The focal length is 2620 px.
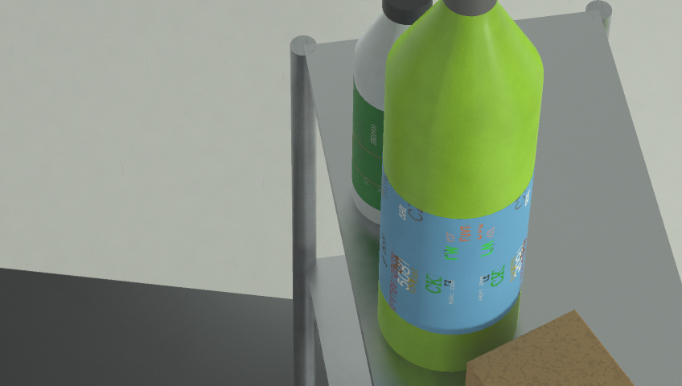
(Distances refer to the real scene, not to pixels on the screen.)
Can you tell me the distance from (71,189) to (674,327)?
1.695 metres

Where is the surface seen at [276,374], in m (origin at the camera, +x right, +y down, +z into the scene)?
(-0.055, 0.153, 2.208)

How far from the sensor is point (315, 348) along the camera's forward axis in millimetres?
2053

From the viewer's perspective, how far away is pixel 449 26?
1.406 m

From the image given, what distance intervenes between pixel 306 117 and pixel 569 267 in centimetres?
25.2

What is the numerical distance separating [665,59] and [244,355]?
129.6 centimetres

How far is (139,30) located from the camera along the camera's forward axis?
339.8 centimetres

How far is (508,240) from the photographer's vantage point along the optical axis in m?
1.524

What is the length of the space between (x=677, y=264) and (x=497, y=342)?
1.599 m

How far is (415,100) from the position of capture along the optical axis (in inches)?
56.33

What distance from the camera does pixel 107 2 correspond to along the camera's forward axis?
342.7cm

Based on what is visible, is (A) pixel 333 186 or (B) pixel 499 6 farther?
(A) pixel 333 186

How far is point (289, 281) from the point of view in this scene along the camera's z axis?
315.3cm

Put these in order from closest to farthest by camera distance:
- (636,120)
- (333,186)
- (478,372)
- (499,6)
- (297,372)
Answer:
(499,6) < (478,372) < (333,186) < (297,372) < (636,120)

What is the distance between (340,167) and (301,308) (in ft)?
1.022

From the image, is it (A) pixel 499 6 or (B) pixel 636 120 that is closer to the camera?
(A) pixel 499 6

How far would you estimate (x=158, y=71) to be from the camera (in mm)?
3356

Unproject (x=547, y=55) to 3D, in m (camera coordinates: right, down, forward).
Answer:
(0.139, -0.093, 1.769)

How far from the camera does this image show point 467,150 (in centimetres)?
144.0

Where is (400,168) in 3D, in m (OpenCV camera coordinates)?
(0.034, -0.014, 1.479)

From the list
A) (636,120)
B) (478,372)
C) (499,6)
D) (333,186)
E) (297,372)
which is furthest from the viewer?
(636,120)

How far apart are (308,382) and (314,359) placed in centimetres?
2.8

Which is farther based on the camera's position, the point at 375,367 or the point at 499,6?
the point at 375,367
